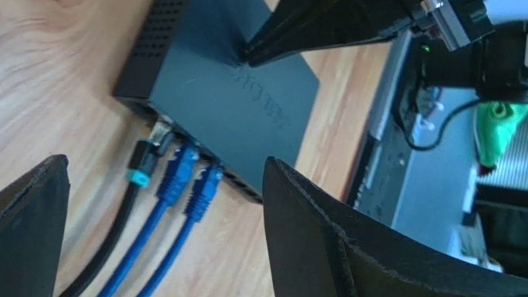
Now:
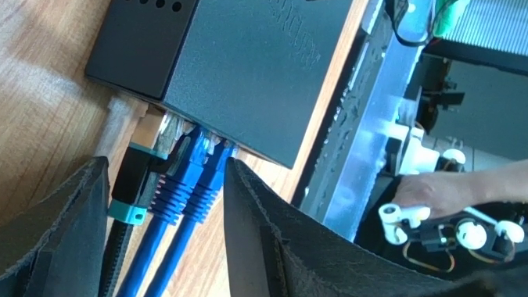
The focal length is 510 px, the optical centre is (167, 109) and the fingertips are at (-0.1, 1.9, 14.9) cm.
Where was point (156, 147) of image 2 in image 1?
[152, 138]
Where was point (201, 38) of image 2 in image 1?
[177, 77]
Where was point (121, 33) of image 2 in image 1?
[130, 71]
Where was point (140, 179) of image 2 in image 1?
[142, 156]
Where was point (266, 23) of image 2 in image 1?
[228, 80]
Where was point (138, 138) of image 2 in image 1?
[143, 135]
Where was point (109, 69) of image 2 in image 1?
[123, 89]
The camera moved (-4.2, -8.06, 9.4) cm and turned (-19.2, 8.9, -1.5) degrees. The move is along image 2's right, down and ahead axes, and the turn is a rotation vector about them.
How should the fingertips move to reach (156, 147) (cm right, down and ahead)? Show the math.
Same point in image 1: (152, 138)
Lens distortion: small
Without the rotation = (152, 138) rotated by (19.2, -8.9, 1.5) degrees = (70, -40)
Parallax in y = -40 - 147 = -187 px
Pixels from centre = -40 - 109 = -149 px
Depth = (focal length * move down - pixels from centre * move ahead) / parallax = (510 * (-8.06) - (-149) * 9.4) / (-187) = (-4110.6 - (-1400.6)) / (-187) = -2710 / (-187) = 14.5 cm
Right of the camera = (x - centre x) * depth / focal length = (156 - 167) * 14.5 / 510 = -0.3 cm
Down from the camera = (y - centre y) * depth / focal length = (147 - 109) * 14.5 / 510 = 1.1 cm
Offset = (right, down, depth) - fingertips = (-0.3, 1.1, 14.5) - (-0.1, 1.9, 14.9) = (-0.2, -0.8, -0.4) cm
Between the fingers? yes
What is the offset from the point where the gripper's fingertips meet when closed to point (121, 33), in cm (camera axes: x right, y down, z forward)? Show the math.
Same point in image 1: (130, 71)
Lens distortion: small
Without the rotation = (130, 71) rotated by (19.2, -8.9, 1.5) degrees = (45, -118)
Parallax in y = -118 - 33 = -151 px
Pixels from centre = -118 - 109 = -227 px
Depth = (focal length * move down - pixels from centre * move ahead) / parallax = (510 * (-8.06) - (-227) * 9.4) / (-151) = (-4110.6 - (-2133.8)) / (-151) = -1976.8 / (-151) = 13.1 cm
Right of the camera = (x - centre x) * depth / focal length = (121 - 167) * 13.1 / 510 = -1.2 cm
Down from the camera = (y - centre y) * depth / focal length = (33 - 109) * 13.1 / 510 = -2.0 cm
Offset = (right, down, depth) - fingertips = (-1.2, -2.0, 13.1) - (-0.1, 1.9, 14.9) = (-1.1, -3.9, -1.8) cm
Between the fingers? no
